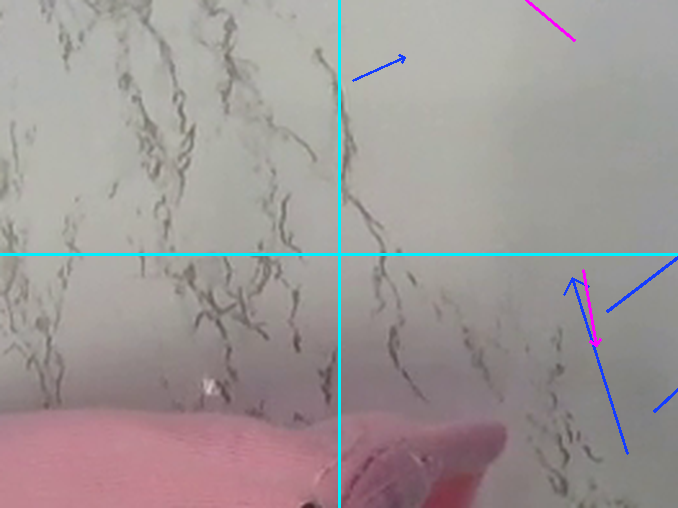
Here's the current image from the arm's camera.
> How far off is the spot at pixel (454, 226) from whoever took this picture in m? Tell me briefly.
Somewhere near 0.183 metres.
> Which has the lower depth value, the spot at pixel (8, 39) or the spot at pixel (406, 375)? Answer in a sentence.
Pretty sure it's the spot at pixel (406, 375).
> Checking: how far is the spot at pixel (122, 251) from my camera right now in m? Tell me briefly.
About 0.224 metres.
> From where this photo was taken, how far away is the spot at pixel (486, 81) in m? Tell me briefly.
About 0.182 metres.
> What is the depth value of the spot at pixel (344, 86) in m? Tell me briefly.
Estimated at 0.197 metres.
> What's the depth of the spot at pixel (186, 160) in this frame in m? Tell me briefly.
Roughly 0.216 metres from the viewpoint.
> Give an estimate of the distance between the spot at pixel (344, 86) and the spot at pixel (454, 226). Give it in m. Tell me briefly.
0.036 metres or so.
